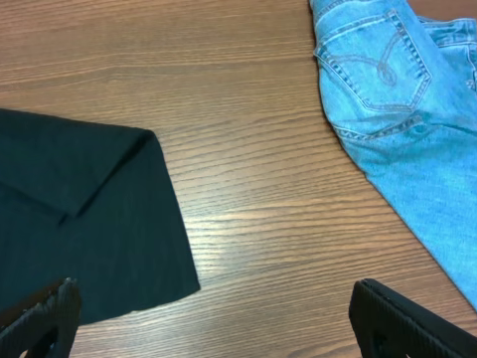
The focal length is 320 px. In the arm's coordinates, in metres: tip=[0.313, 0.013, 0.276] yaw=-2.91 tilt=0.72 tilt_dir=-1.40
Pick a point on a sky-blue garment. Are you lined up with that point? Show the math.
Sky-blue garment: at (448, 164)
Spot straight below the gripper: (202, 279)
Error right in the image ~ 0.297 m
Error up in the image ~ 0.134 m
Image right, in the arm's axes = (cos(yaw), sin(yaw)) = (cos(-2.91), sin(-2.91)) = (-0.973, -0.230)
Image up, in the arm's axes = (-sin(yaw), cos(yaw)) = (0.230, -0.973)
Move = error right * image right + error up * image up = 0.297 * (-0.973, -0.230) + 0.134 * (0.230, -0.973) = (-0.258, -0.199) m
Target = tip + move = (0.313, 0.013) + (-0.258, -0.199) = (0.055, -0.186) m
Distance to move = sqrt((-0.258)**2 + (-0.199)**2) = 0.326 m
Lined up (within 0.02 m)? 0.326 >= 0.02, so no
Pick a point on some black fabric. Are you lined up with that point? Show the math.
Black fabric: at (40, 190)
Spot straight below the gripper: (202, 279)
Error right in the image ~ -0.200 m
Error up in the image ~ 0.104 m
Image right, in the arm's axes = (cos(yaw), sin(yaw)) = (cos(-2.91), sin(-2.91)) = (-0.973, -0.230)
Image up, in the arm's axes = (-sin(yaw), cos(yaw)) = (0.230, -0.973)
Move = error right * image right + error up * image up = -0.200 * (-0.973, -0.230) + 0.104 * (0.230, -0.973) = (0.219, -0.055) m
Target = tip + move = (0.313, 0.013) + (0.219, -0.055) = (0.532, -0.042) m
Distance to move = sqrt(0.219**2 + (-0.055)**2) = 0.226 m
Lined up (within 0.02 m)? 0.226 >= 0.02, so no
